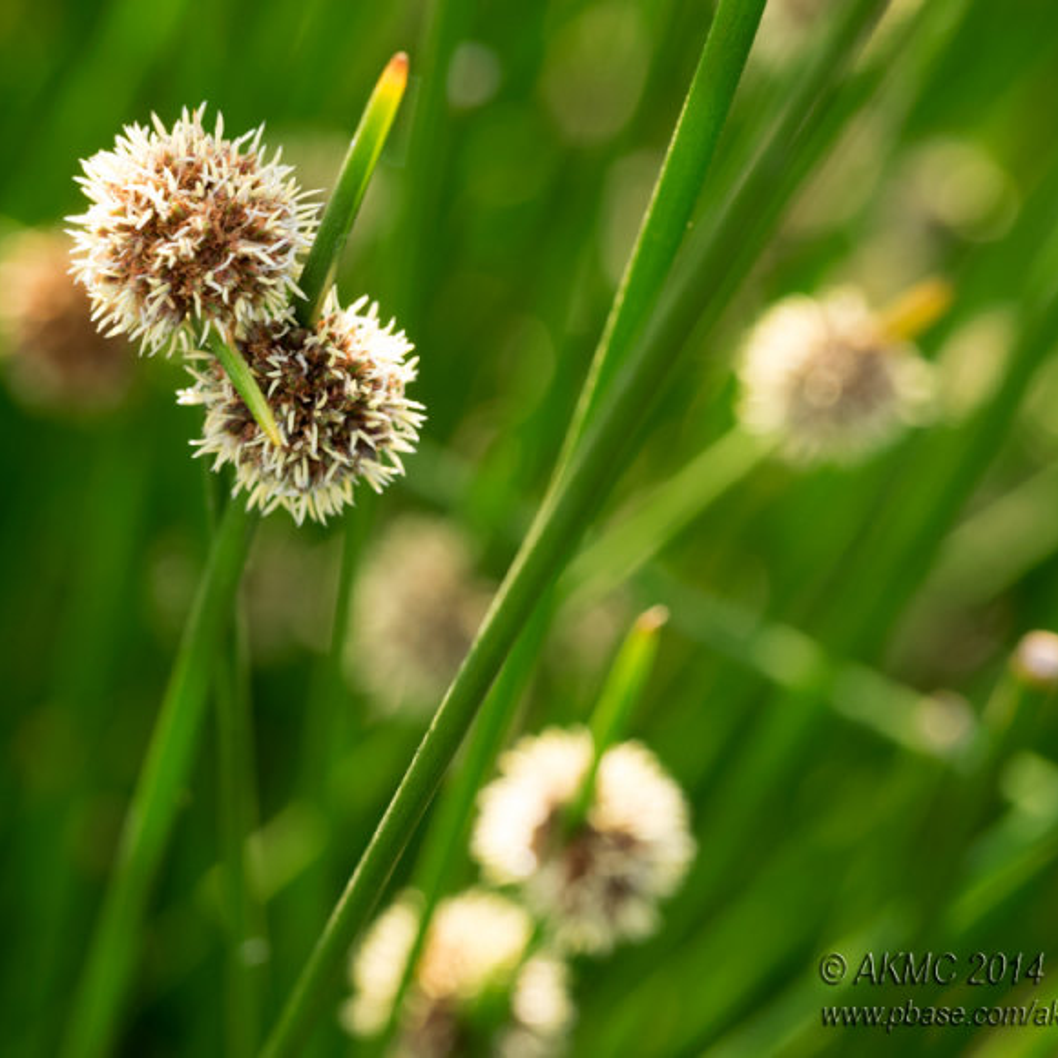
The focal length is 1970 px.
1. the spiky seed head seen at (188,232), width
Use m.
0.013 m.
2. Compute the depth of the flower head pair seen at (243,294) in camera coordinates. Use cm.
10.3 cm.
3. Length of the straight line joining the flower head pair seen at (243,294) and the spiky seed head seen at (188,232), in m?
0.005 m.
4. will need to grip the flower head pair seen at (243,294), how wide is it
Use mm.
11 mm.
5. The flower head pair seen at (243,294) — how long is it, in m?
0.023 m.
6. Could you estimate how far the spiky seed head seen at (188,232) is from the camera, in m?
0.104 m.
